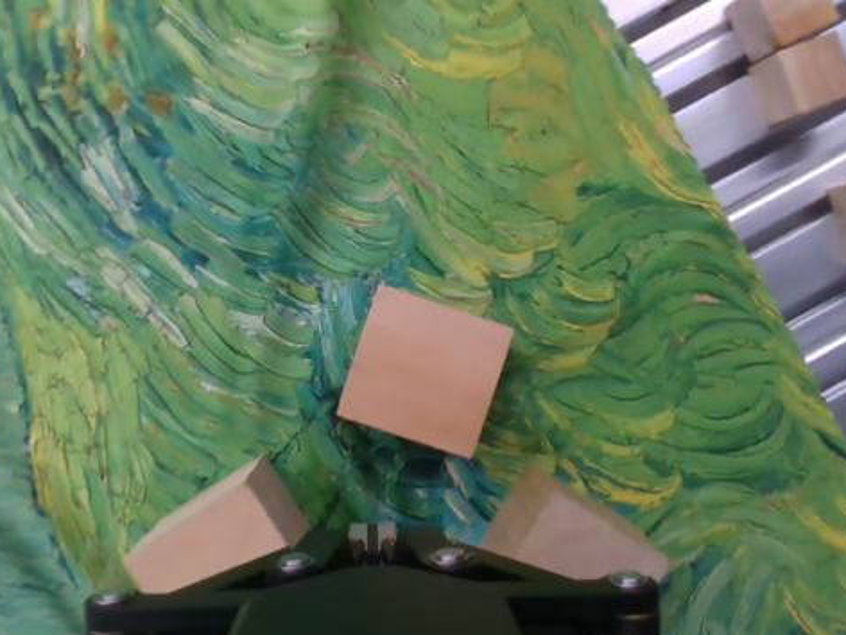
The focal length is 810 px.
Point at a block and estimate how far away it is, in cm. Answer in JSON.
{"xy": [431, 352], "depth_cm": 33.7}
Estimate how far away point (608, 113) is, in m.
0.394
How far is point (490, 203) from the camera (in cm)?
39.3
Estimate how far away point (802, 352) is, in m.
0.401
